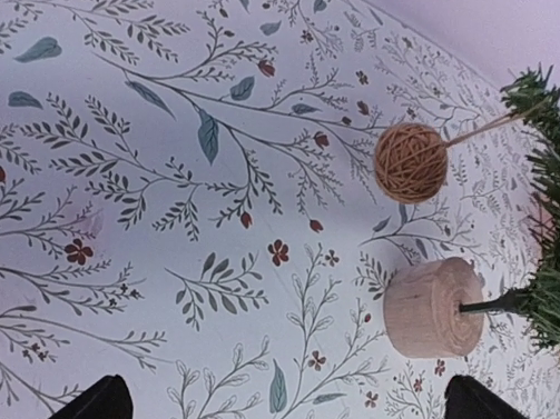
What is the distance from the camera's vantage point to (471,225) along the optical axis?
400mm

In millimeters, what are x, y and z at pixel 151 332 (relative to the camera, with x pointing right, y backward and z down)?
(-71, -194, 68)

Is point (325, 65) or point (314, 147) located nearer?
point (314, 147)

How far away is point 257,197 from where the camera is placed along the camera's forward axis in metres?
0.26

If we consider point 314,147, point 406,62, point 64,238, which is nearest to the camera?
point 64,238

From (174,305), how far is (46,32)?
197 millimetres

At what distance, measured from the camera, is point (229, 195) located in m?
0.24

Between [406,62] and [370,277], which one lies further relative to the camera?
[406,62]

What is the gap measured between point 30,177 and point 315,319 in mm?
202

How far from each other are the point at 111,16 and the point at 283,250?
20.9cm

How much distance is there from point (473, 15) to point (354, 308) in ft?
1.54

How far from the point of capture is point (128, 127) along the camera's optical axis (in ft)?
0.72

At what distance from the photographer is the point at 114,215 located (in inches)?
7.91

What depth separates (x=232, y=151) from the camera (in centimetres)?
25.5

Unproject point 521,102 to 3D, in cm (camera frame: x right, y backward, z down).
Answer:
(12.7, -16.7, -5.7)

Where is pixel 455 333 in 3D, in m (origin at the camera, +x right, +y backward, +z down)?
(0.133, -0.256, 0.094)

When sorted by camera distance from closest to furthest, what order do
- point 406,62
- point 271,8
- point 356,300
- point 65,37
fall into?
point 65,37
point 356,300
point 271,8
point 406,62

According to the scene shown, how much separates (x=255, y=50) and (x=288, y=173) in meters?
0.11

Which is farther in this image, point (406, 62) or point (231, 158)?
point (406, 62)

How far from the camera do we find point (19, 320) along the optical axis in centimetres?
15.7

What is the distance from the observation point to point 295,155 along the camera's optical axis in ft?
0.93

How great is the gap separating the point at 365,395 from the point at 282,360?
0.08 m

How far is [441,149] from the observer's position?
0.740 ft
